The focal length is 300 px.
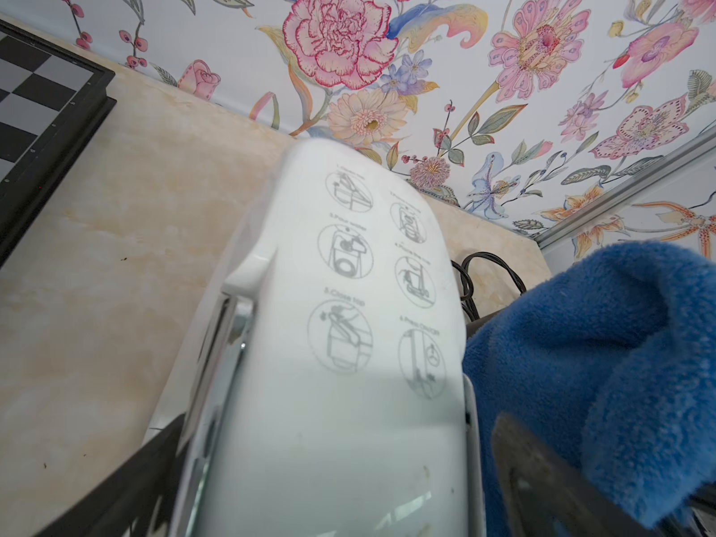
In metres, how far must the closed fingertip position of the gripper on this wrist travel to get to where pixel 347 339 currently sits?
0.027

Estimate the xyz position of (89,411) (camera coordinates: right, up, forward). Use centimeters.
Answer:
(-20.4, -10.1, 22.3)

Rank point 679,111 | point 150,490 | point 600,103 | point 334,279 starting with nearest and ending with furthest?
point 150,490, point 334,279, point 600,103, point 679,111

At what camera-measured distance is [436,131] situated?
0.563m

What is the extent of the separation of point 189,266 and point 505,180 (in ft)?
2.183

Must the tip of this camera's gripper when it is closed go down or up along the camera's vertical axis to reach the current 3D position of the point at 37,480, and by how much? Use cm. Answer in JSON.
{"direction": "down", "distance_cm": 8.4}

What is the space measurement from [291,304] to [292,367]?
17 mm

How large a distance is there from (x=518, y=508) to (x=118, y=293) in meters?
0.321

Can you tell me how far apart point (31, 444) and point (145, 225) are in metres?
0.188

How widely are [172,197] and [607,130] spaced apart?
0.783m

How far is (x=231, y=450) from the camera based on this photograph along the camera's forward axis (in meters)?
0.070

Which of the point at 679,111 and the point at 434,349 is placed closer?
the point at 434,349

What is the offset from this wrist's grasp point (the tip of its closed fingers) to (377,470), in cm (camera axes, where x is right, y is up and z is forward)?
(0.9, -0.6, -0.8)

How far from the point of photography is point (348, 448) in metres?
0.085

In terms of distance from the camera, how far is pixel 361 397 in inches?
3.68

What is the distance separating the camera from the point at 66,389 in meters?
0.221

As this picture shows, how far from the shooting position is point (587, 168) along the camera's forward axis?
69.4cm

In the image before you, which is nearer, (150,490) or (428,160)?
(150,490)

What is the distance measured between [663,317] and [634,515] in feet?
0.181

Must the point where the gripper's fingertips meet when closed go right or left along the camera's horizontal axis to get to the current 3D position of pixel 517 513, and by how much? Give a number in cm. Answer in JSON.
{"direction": "right", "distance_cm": 4.8}

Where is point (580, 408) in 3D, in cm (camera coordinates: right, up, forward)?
(8.1, -4.8, 11.4)

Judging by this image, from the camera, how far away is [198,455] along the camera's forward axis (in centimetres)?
7.0

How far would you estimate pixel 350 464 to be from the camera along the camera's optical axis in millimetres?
84

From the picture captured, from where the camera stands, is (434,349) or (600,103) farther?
(600,103)

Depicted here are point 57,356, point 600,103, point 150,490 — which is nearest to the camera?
point 150,490

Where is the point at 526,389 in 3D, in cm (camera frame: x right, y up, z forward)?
(6.9, -4.7, 12.7)

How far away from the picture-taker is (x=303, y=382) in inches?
3.29
